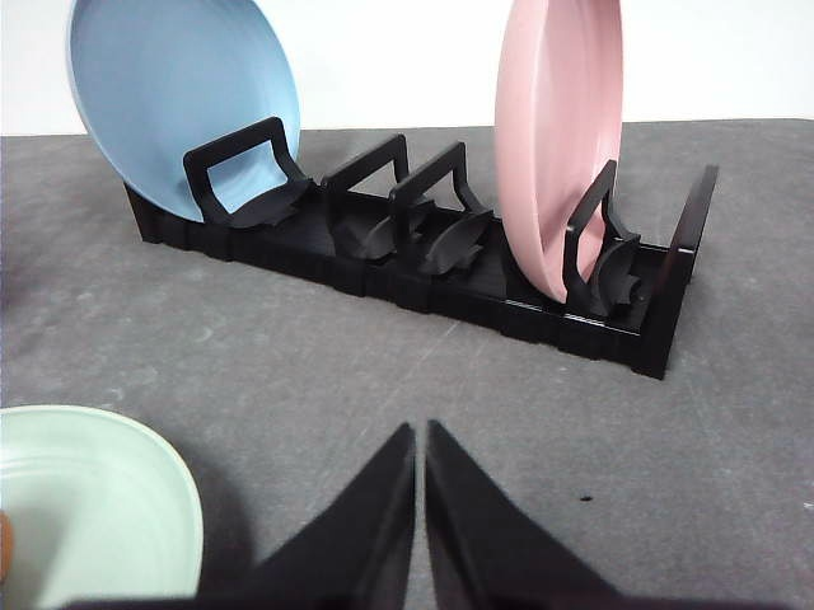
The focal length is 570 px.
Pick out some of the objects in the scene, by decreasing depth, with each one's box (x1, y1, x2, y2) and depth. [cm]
- black dish rack: [126, 117, 719, 379], 43.1 cm
- light blue plate: [67, 0, 300, 221], 42.8 cm
- pink plate: [495, 0, 623, 302], 35.5 cm
- light green plate: [0, 407, 202, 610], 24.8 cm
- orange object: [0, 511, 14, 583], 21.7 cm

